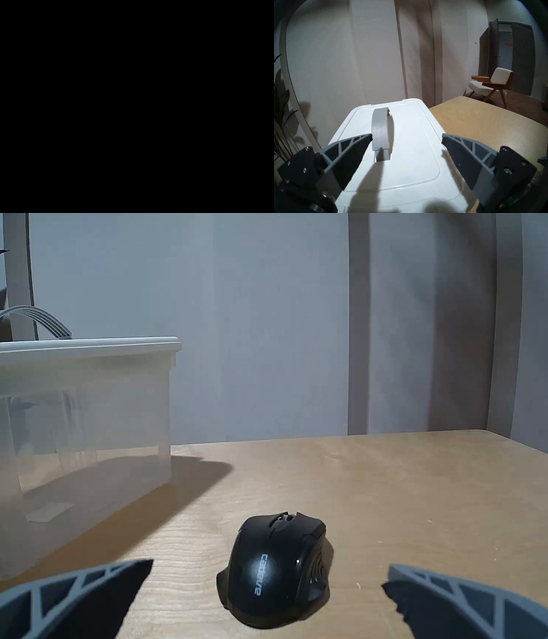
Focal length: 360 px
more distant: the surface at column 445, row 292 or the mouse at column 277, row 568 = surface at column 445, row 292
distance from camera to the bin at column 27, row 446 (inches) = 9.8
the surface at column 408, row 240 z distance from camera (inches) = 64.2
the surface at column 477, row 632 depth from viewpoint (inches) = 2.6
nearest pick (the surface at column 122, row 522, the surface at column 401, row 413) = surface at column 122, row 522
the surface at column 84, row 445 distance to camera (inches) = 11.9
